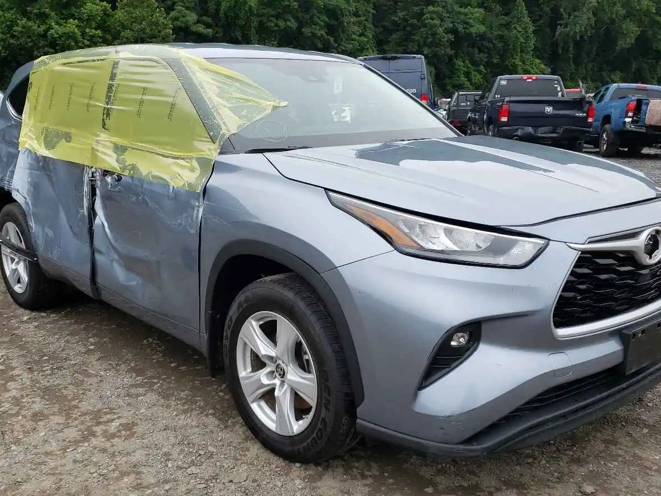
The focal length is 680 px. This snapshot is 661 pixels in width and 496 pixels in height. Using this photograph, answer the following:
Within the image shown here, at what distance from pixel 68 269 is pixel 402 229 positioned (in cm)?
244

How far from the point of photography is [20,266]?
4.79 metres

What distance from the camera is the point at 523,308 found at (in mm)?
2244

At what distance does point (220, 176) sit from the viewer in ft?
9.59

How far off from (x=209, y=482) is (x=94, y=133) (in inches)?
81.3

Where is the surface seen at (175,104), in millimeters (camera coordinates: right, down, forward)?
(-739, -682, 3251)

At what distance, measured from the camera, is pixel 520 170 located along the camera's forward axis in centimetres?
283

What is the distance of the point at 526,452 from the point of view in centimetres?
293

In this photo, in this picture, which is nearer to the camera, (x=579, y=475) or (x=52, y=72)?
(x=579, y=475)

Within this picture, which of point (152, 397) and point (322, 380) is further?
point (152, 397)

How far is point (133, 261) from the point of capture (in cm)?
341

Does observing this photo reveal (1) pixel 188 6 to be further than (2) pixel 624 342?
Yes

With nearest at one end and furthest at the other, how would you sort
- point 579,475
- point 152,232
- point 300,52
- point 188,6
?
1. point 579,475
2. point 152,232
3. point 300,52
4. point 188,6

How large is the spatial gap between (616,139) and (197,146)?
1422 cm

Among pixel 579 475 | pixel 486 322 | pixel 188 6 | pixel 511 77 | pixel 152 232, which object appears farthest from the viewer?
pixel 188 6

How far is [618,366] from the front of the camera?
2509mm

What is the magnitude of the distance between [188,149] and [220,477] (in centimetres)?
145

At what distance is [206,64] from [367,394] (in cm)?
187

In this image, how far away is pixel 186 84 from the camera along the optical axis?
10.7ft

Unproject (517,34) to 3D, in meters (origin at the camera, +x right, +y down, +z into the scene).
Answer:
(14.60, -16.69, 54.40)

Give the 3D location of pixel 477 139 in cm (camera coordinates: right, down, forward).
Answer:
(77, -56, 360)

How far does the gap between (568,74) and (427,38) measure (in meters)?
17.1

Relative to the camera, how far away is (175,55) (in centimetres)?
343
